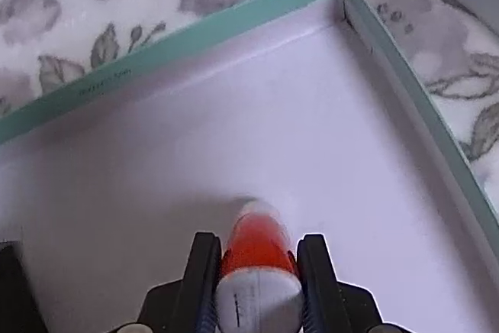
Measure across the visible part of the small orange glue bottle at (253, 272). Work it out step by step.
True size ≈ 1.7 cm
Edge pixels: (220, 276), (297, 269)
Size in the image = √((297 - 220)² + (276 - 269)²) = 77 px
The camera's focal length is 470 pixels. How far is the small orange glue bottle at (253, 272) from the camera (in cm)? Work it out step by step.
Distance from the camera = focal length × true size / size in the image = 470 × 1.7 / 77 = 10.4 cm
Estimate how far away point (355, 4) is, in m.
0.193
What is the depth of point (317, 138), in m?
0.191
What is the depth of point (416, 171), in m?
0.175
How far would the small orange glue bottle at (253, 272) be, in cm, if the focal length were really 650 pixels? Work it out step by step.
Distance from the camera = focal length × true size / size in the image = 650 × 1.7 / 77 = 14.4 cm
